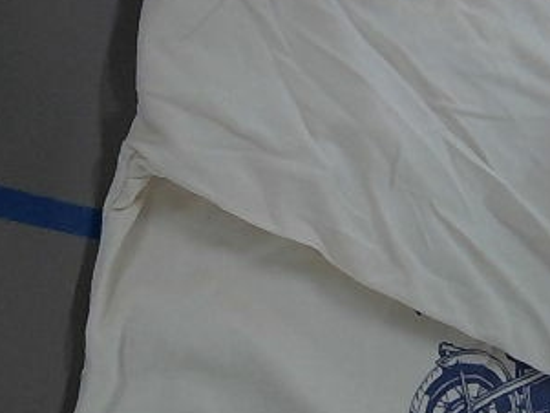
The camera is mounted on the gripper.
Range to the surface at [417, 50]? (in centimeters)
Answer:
34.1 cm
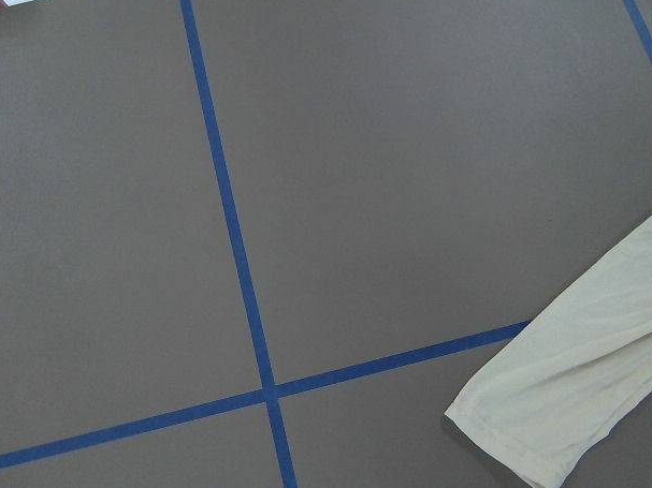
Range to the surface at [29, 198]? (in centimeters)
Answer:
42.2 cm
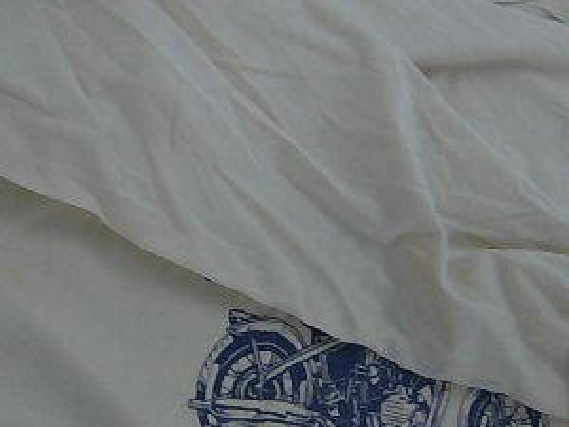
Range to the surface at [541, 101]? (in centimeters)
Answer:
42.6 cm
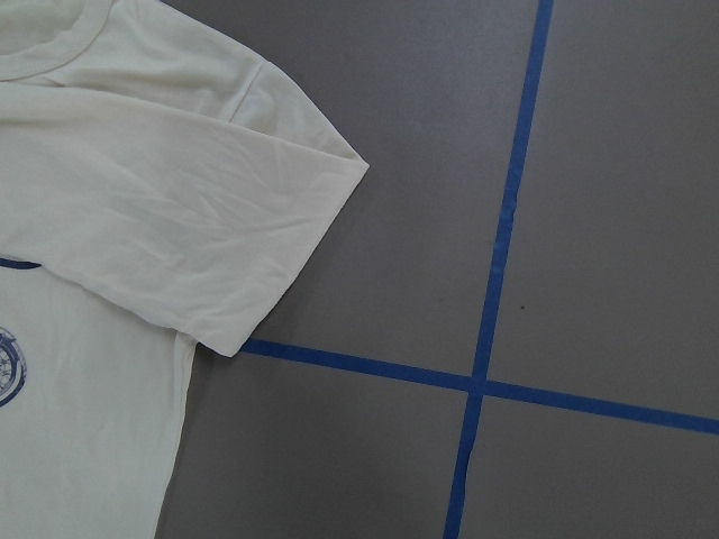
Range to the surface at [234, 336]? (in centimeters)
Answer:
32.8 cm
